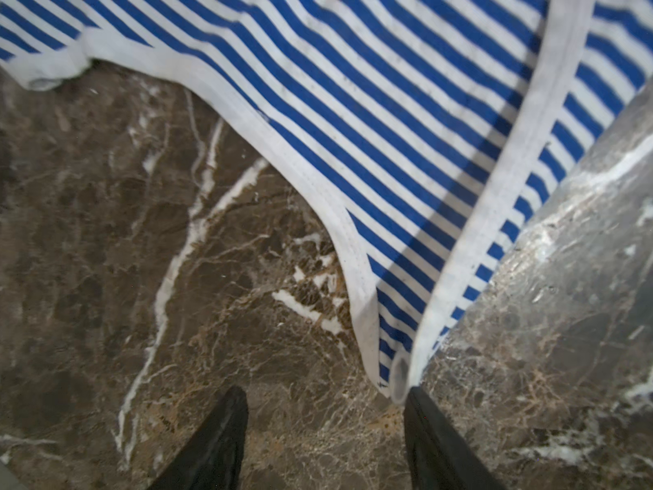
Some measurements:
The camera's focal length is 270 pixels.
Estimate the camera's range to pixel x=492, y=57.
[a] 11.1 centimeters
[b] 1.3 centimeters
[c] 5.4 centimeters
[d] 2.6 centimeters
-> a
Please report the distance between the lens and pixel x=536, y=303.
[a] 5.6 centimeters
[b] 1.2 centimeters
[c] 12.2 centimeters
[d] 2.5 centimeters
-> c
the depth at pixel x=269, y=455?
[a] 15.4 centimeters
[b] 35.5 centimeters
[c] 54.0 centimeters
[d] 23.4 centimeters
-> a
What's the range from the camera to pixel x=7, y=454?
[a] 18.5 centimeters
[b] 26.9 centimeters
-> a
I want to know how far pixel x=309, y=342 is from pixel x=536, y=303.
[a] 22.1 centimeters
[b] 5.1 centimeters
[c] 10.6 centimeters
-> c
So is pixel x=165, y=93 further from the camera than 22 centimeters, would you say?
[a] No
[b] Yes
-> a
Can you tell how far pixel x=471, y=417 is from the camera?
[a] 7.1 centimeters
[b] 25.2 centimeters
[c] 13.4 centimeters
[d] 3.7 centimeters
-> c
